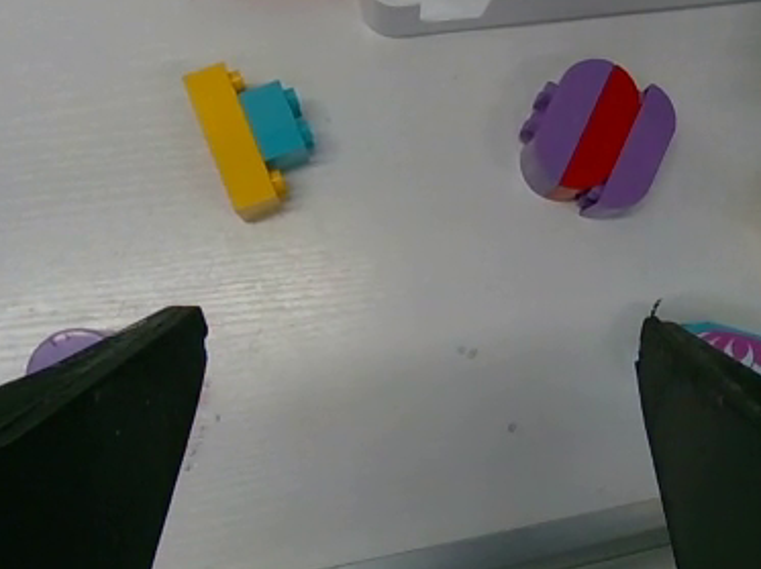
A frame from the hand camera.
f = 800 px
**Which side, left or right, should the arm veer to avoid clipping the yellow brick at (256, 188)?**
right

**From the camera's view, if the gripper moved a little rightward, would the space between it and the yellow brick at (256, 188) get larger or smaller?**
larger

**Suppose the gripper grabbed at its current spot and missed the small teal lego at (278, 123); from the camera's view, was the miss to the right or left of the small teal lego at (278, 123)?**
right

